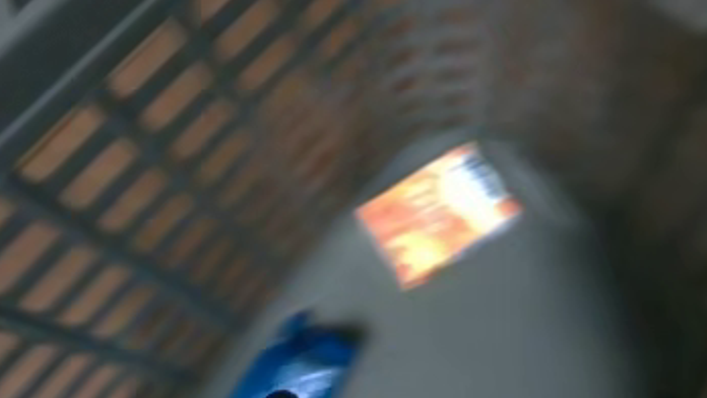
is the camera less than 6 inches away from point 159,348
Write 1 for yes and 0 for no.
Answer:
0
What's the distance to point 452,43 from the camera position in inches? Leave out the unit.
Answer:
13.3
Next: point 482,183 or point 96,281, which is closer to the camera?
Answer:
point 96,281
What is the distance between point 415,311 and point 309,248, measured point to point in inches? Leave out the unit.
Answer:
2.8
Depth reading at point 309,248 in inches? Leave out the unit.
Answer:
15.3
